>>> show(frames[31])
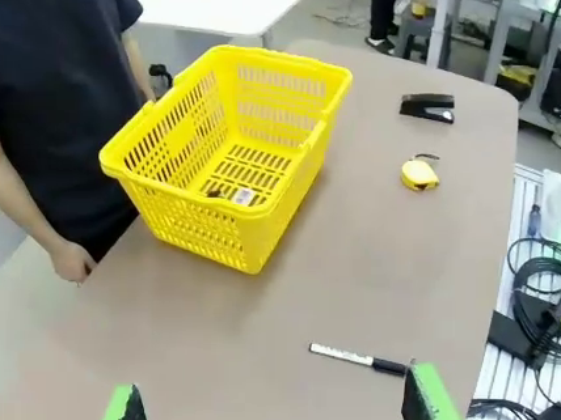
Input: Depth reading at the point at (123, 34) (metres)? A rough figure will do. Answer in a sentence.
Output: The picture puts the point at (123, 34) at a depth of 0.86 m.
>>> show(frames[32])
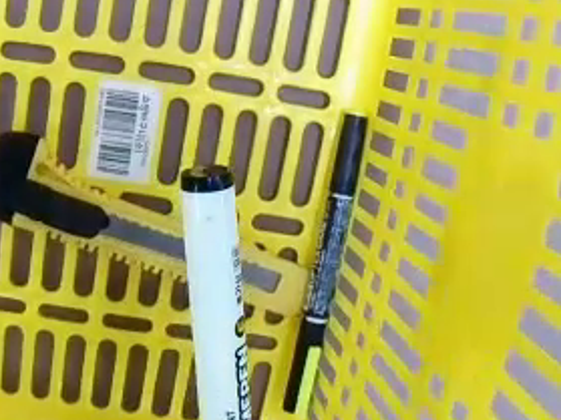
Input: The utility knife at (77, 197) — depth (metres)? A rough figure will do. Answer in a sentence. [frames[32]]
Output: The utility knife at (77, 197) is at a depth of 0.27 m.
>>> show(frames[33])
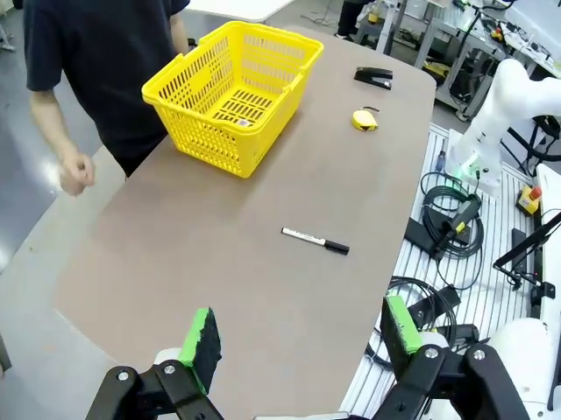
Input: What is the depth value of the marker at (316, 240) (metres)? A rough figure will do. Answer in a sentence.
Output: As far as I can tell, the marker at (316, 240) is 0.61 m from the camera.
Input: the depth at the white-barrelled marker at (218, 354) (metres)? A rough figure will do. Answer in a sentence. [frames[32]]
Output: In camera coordinates, the white-barrelled marker at (218, 354) has a depth of 0.13 m.
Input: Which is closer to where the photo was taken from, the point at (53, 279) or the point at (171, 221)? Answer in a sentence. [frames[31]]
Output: Of the point at (53, 279) and the point at (171, 221), the shallower in depth is the point at (171, 221).
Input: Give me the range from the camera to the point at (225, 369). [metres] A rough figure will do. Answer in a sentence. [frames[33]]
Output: In camera coordinates, the point at (225, 369) has a depth of 0.48 m.
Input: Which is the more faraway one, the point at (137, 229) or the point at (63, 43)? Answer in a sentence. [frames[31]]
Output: Between the point at (137, 229) and the point at (63, 43), the one lying at greater depth is the point at (137, 229).
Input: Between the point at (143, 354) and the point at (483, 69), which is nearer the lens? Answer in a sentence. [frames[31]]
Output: Checking the point at (483, 69) against the point at (143, 354), the one with less depth is the point at (143, 354).
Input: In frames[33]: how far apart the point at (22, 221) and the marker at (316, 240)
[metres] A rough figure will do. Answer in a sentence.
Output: The segment joining the point at (22, 221) and the marker at (316, 240) has a length of 1.94 m.
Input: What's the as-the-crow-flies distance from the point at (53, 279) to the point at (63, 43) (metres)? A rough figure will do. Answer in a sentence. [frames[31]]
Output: As the crow flies, the point at (53, 279) to the point at (63, 43) is 1.39 m.
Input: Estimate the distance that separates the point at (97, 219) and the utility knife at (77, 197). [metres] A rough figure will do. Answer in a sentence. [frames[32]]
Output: The Euclidean distance from the point at (97, 219) to the utility knife at (77, 197) measures 0.01 m.
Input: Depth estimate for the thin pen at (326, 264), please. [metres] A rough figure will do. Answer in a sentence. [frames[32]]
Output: Seen from the camera, the thin pen at (326, 264) lies at a depth of 0.30 m.
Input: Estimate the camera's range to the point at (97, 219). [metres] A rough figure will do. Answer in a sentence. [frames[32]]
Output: The point at (97, 219) is at a depth of 0.27 m.
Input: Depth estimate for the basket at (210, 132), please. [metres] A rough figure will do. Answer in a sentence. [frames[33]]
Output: As far as I can tell, the basket at (210, 132) is 0.55 m from the camera.
